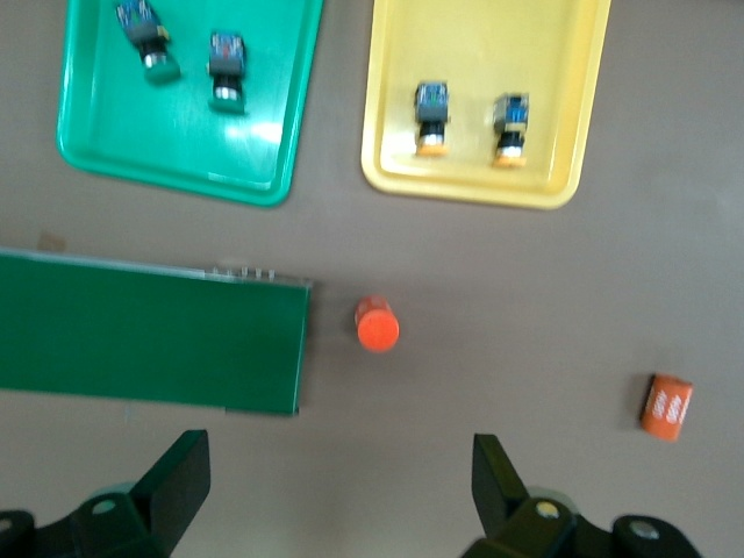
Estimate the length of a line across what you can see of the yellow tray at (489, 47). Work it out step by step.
Real size ≈ 26.3 cm
Edge pixels: (368, 85), (590, 106)
Size in pixels = √((590 − 368)² + (106 − 85)²) = 223 px
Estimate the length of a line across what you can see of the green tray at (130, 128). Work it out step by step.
Real size ≈ 25.6 cm
Edge pixels: (62, 81), (304, 104)
Size in pixels = √((304 − 62)² + (104 − 81)²) = 243 px
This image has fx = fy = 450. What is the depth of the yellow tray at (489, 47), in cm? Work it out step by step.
Depth = focal length × real size / size in pixels = 450 × 26.3 / 223 = 53.1 cm
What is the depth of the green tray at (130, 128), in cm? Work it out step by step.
Depth = focal length × real size / size in pixels = 450 × 25.6 / 243 = 47.4 cm
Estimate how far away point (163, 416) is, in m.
0.572
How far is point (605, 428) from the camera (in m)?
0.633
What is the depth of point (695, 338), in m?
0.622
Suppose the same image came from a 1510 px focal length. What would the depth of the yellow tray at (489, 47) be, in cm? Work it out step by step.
Depth = focal length × real size / size in pixels = 1510 × 26.3 / 223 = 178.1 cm
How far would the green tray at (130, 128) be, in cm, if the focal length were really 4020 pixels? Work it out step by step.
Depth = focal length × real size / size in pixels = 4020 × 25.6 / 243 = 423.5 cm
